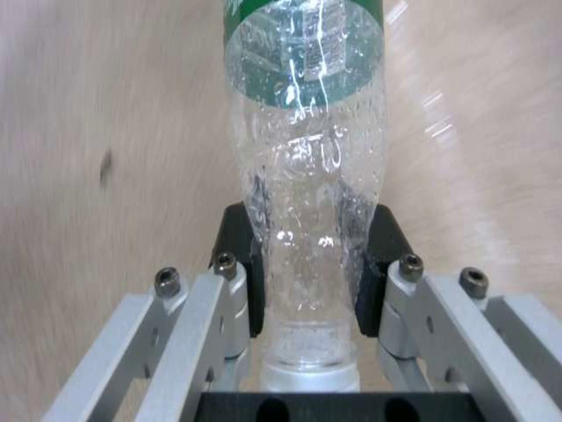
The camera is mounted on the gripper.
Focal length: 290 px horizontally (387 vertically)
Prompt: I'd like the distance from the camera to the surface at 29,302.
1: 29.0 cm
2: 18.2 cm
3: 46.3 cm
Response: 2

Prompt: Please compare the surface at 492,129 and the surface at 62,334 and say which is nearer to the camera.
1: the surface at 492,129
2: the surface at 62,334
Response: 2

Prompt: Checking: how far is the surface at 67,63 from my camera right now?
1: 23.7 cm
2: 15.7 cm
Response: 1

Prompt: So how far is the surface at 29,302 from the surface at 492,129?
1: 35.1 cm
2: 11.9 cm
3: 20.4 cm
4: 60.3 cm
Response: 1

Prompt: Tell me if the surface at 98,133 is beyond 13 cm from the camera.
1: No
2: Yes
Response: 2

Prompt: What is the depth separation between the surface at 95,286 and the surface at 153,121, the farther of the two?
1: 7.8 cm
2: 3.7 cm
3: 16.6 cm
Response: 2

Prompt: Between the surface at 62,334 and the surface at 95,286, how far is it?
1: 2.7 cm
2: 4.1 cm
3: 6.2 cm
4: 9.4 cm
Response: 1

